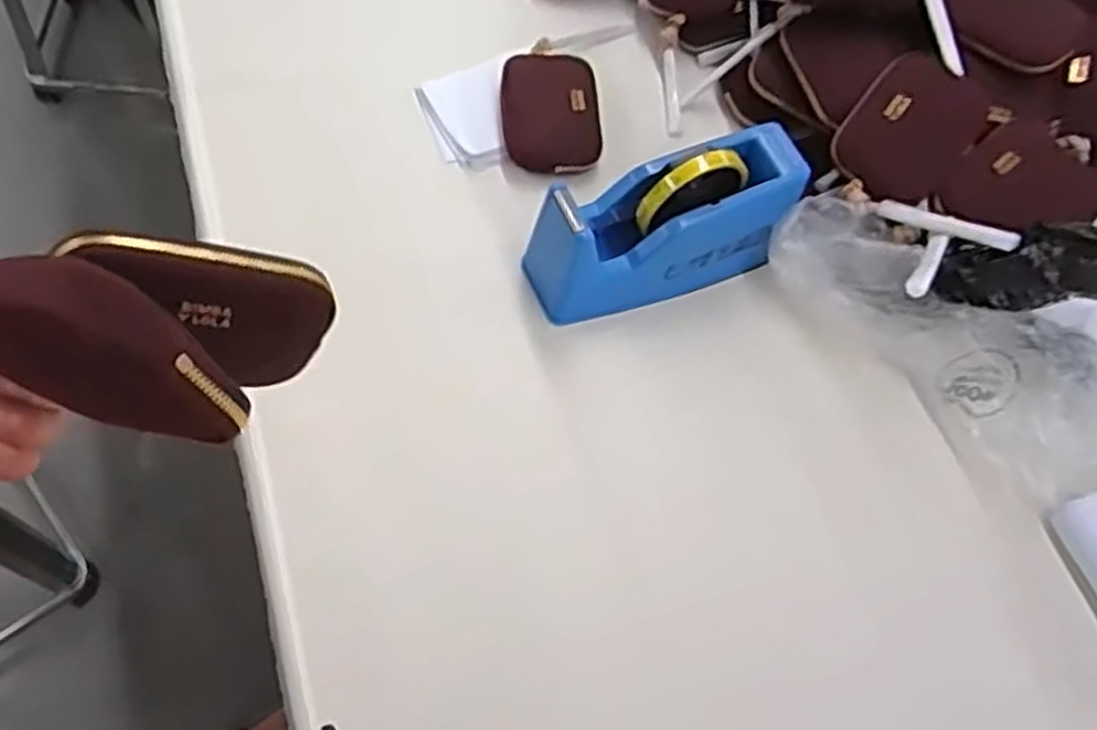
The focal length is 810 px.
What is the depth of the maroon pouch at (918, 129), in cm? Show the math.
Endpoints: (969, 79), (870, 197)
Actual size ≈ 11.9 cm
Size in pixels = sqrt((969 - 870)^2 + (197 - 79)^2) = 154 px
Depth = focal length * actual size / size in pixels = 810 * 11.9 / 154 = 62.6 cm
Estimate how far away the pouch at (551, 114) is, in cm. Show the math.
Endpoints: (551, 53), (551, 177)
Actual size ≈ 10.8 cm
Size in pixels = 177 - 53 = 124 px
Depth = focal length * actual size / size in pixels = 810 * 10.8 / 124 = 70.5 cm
